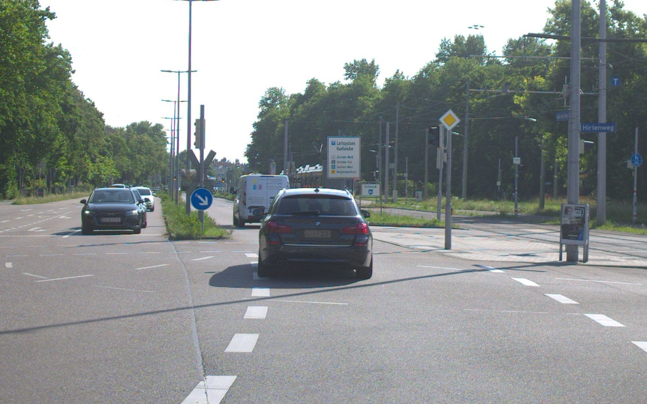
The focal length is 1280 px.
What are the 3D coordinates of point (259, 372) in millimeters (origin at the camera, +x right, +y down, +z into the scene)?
(-534, 1418, 10751)

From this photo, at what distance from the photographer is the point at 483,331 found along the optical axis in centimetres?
1424

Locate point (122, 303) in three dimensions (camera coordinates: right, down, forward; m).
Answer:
(-2.63, 1.32, 16.80)

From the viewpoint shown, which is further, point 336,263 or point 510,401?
point 336,263

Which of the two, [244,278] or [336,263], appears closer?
[336,263]

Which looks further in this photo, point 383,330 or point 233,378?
point 383,330

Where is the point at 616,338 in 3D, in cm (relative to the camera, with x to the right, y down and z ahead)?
(316, 146, 1383)

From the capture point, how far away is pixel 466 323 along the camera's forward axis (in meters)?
15.2

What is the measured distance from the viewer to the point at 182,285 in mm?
19604

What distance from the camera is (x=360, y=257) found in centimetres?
1955

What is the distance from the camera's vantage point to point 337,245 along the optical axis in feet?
63.8

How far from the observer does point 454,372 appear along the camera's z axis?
10842 millimetres

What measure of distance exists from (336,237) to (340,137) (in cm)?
5436

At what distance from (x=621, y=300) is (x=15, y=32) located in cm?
5329

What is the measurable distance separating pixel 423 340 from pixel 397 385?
309cm

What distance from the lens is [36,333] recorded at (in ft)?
43.6

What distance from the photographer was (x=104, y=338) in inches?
508

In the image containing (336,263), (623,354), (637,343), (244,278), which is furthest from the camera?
(244,278)

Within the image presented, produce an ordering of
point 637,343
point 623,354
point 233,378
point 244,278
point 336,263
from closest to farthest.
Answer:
1. point 233,378
2. point 623,354
3. point 637,343
4. point 336,263
5. point 244,278

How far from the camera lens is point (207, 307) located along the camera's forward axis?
53.9 feet

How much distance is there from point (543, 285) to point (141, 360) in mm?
10861

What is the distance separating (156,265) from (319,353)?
1257 cm

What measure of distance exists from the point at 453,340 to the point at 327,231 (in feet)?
21.0
